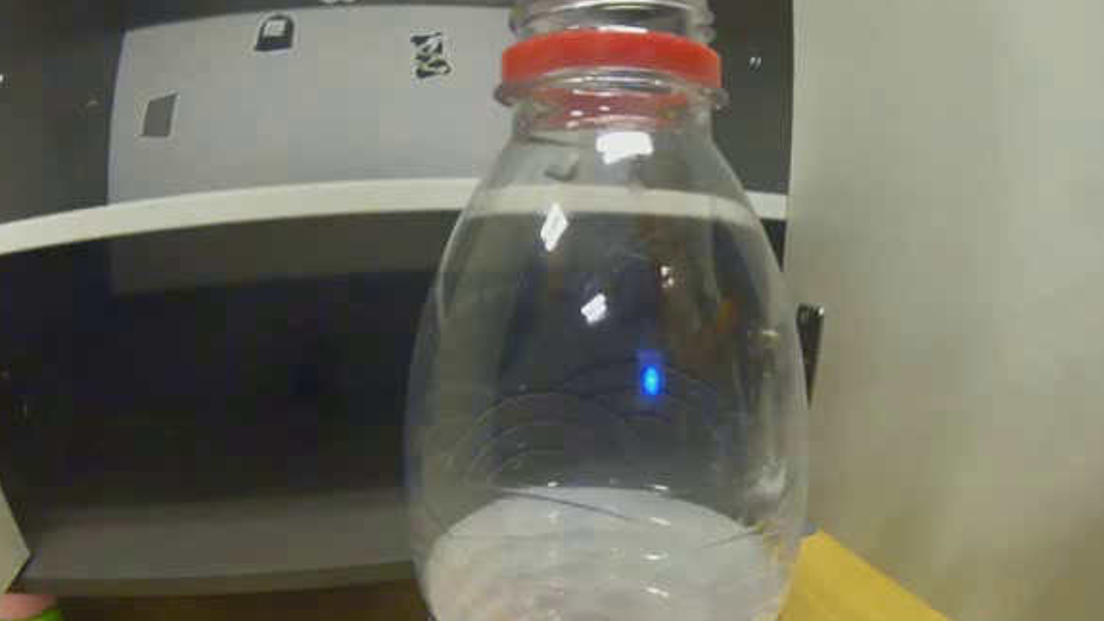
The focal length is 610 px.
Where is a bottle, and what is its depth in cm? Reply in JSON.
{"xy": [606, 386], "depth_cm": 7.4}
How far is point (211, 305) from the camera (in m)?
0.430
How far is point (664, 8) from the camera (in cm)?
7.7
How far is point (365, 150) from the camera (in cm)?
47.1
